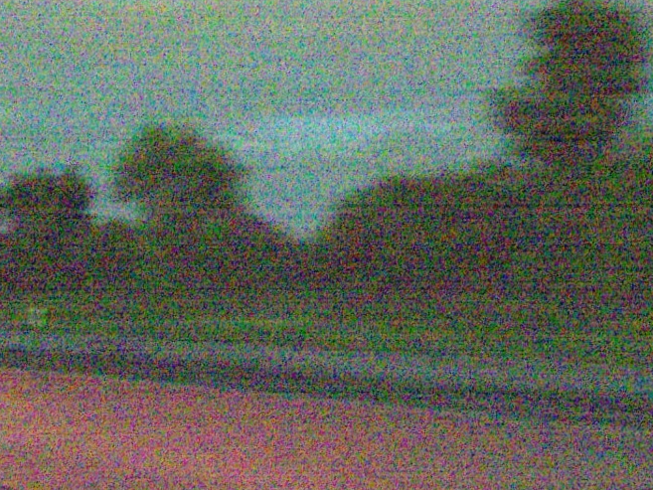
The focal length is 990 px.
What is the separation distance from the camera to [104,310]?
4351 cm

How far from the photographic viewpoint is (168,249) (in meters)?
42.0

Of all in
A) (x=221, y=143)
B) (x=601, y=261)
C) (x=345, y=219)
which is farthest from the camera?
(x=221, y=143)

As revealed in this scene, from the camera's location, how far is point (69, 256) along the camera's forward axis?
48.4 metres

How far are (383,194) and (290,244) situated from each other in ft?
25.6

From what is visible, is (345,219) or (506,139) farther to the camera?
(345,219)

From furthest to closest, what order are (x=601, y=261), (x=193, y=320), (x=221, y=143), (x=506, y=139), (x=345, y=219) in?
(x=221, y=143) > (x=193, y=320) > (x=345, y=219) > (x=506, y=139) > (x=601, y=261)

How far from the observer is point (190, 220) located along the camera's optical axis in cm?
4113

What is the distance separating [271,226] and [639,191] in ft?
55.1

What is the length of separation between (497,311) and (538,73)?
23.5 feet

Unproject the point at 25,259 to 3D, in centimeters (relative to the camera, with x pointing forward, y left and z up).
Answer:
(4821, 1484, -73)

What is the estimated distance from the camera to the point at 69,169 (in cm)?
4974

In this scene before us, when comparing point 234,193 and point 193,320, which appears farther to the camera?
point 234,193

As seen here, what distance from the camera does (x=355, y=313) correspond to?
114 ft

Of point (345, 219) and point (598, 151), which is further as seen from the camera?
point (345, 219)

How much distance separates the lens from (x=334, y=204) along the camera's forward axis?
120ft

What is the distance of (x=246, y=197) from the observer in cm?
4379

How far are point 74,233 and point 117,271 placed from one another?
4347 mm

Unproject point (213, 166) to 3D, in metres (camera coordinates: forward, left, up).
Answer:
(40.96, 4.73, 3.14)

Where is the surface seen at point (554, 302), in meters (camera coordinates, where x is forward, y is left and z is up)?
(30.51, -6.92, -1.72)

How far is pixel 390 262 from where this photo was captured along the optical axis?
34.8 meters

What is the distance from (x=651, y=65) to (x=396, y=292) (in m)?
11.1

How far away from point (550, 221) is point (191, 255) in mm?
16801
